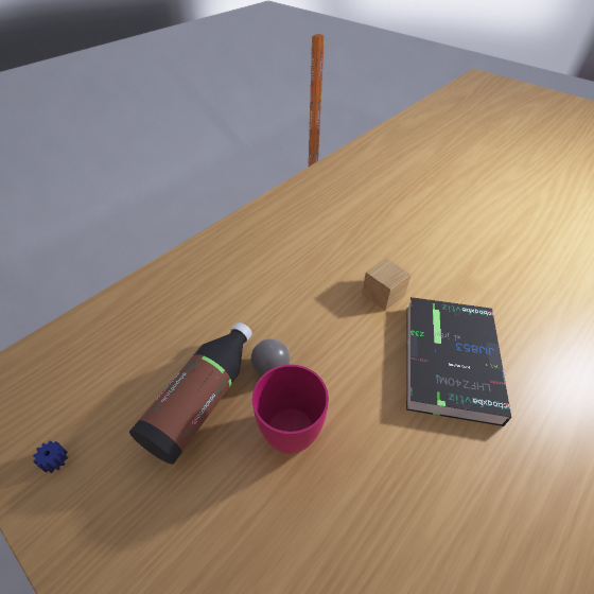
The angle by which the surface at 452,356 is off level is 0°.
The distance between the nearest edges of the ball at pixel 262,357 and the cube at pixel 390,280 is 0.19m.
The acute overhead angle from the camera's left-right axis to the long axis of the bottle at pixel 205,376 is 62°.
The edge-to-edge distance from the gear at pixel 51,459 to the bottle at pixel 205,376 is 0.09m.
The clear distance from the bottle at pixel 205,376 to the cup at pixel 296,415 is 0.06m.
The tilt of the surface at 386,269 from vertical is 90°.
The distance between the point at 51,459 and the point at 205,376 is 0.21m.
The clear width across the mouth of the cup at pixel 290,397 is 0.08m.
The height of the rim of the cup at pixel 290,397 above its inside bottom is 0.09m.
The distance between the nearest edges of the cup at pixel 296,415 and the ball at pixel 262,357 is 0.03m.
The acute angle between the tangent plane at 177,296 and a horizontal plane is 0°.
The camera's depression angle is 48°.
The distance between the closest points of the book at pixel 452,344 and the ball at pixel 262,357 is 0.17m.
